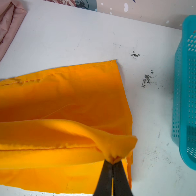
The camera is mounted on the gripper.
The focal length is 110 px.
- Where along the depth axis is the surface at (4, 188), counting from the camera?
- 326 millimetres
- Depth to the surface at (31, 13), please.
- 452 millimetres
- Can you measure the surface at (83, 74) to the surface at (111, 18)?
- 235 millimetres
- How far away does the surface at (83, 74) sit from the point where this was shot?
- 366 millimetres
